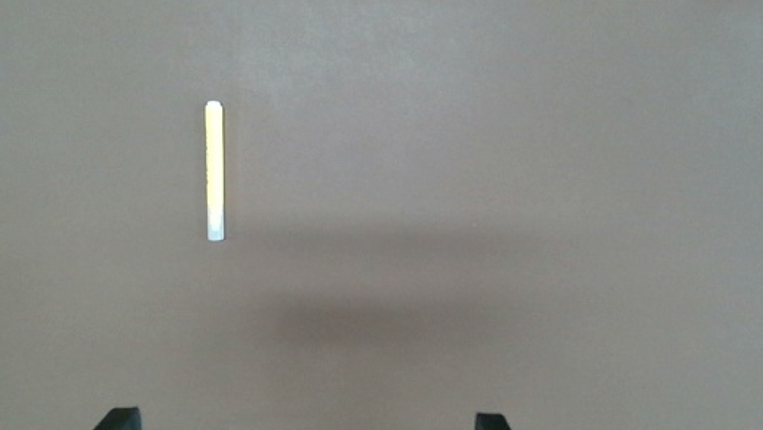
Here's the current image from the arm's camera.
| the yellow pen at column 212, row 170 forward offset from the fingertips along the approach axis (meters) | 0.39 |
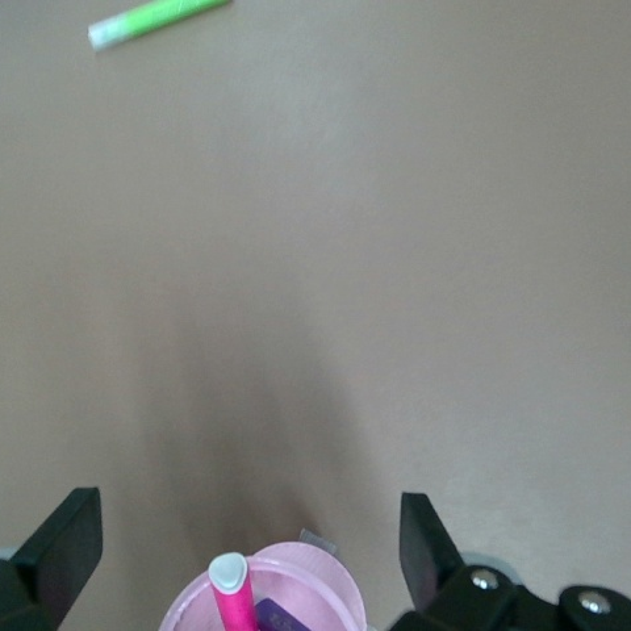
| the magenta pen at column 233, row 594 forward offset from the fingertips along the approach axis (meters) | 0.03 |
